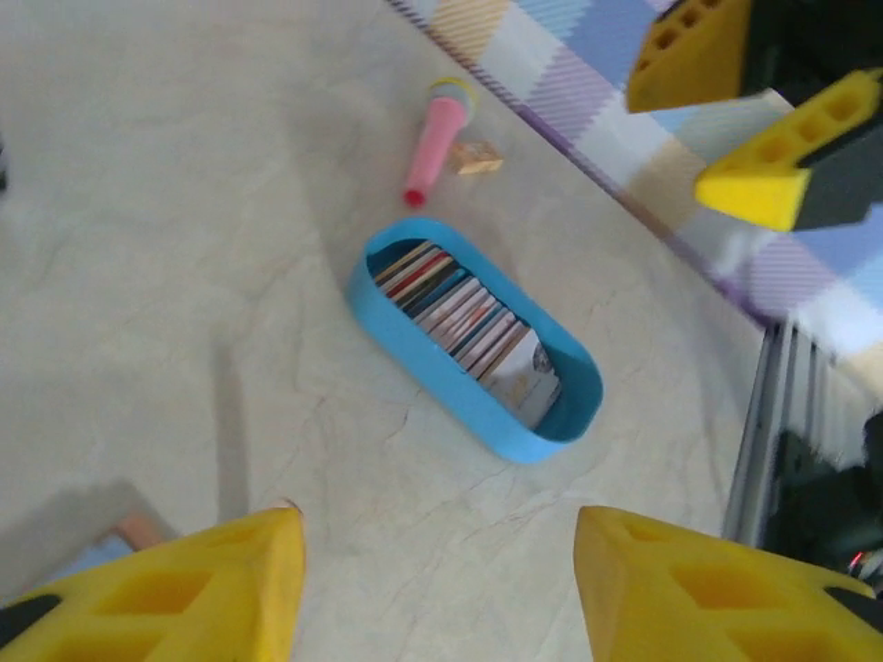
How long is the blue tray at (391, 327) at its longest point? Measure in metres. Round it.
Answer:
0.19 metres
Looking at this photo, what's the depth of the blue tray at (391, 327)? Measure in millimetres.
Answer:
349 millimetres
